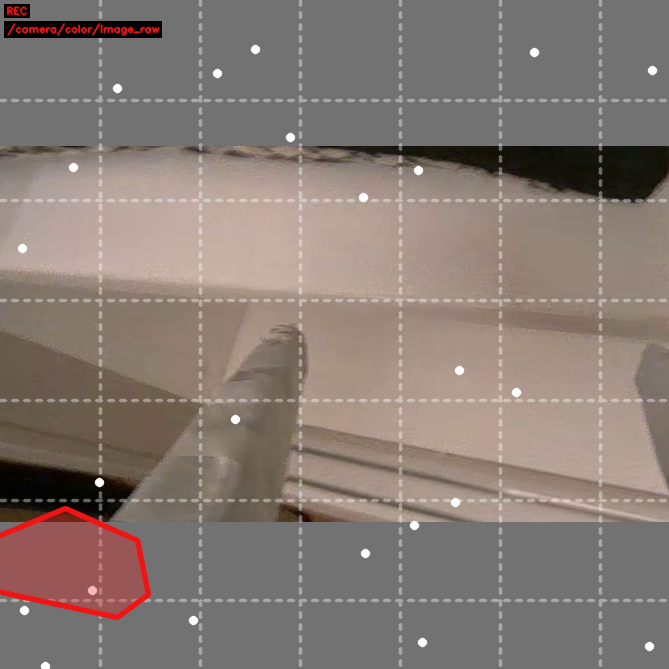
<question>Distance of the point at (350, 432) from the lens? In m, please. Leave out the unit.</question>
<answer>0.712</answer>
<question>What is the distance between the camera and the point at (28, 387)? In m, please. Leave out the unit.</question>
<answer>0.628</answer>
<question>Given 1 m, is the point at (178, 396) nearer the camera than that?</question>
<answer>yes</answer>
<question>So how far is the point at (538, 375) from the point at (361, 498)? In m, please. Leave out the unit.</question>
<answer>0.265</answer>
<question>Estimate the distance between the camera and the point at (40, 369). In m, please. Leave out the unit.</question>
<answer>0.632</answer>
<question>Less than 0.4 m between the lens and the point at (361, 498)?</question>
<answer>no</answer>
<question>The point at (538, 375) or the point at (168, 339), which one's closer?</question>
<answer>point at (538, 375)</answer>
